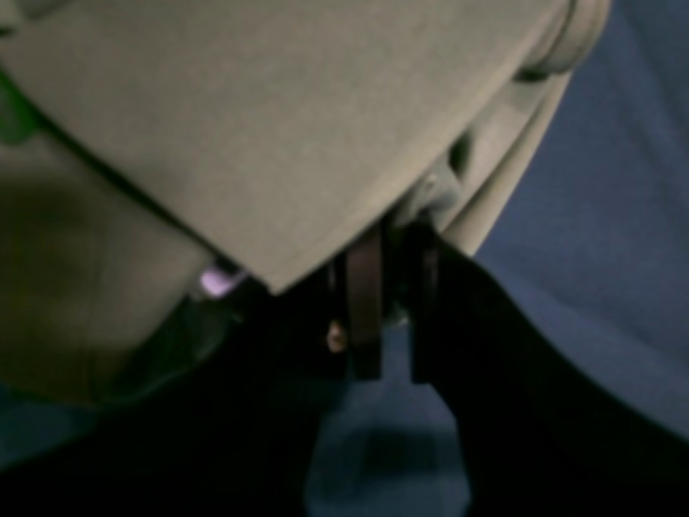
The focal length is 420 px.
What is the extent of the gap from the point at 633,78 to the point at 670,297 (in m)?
0.058

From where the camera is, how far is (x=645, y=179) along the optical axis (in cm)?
9.7

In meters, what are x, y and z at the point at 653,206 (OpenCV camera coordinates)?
(0.078, -0.013, 0.096)

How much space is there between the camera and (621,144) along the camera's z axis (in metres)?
0.100

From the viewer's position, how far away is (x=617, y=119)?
0.331 feet

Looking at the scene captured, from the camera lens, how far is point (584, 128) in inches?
4.07

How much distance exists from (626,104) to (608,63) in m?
0.013

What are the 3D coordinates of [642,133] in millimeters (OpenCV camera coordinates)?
(77, -32, 98)

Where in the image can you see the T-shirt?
(266, 119)

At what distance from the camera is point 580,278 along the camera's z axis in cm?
10.2

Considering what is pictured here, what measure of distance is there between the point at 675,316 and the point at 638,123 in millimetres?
50

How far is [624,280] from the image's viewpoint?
0.098 meters

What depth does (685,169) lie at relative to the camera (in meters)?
0.095

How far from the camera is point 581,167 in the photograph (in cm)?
10.2
